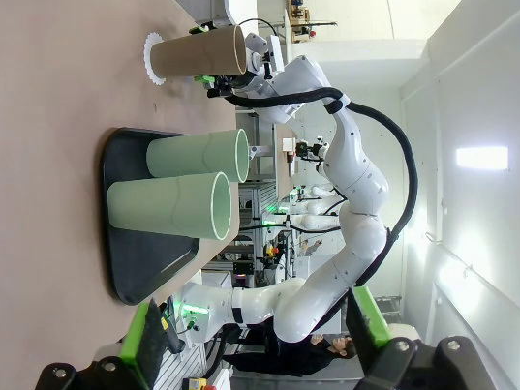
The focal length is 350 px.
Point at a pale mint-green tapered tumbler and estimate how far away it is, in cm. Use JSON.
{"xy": [189, 204], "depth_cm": 40.7}
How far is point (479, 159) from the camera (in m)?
2.904
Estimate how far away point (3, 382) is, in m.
0.229
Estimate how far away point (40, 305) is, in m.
0.307
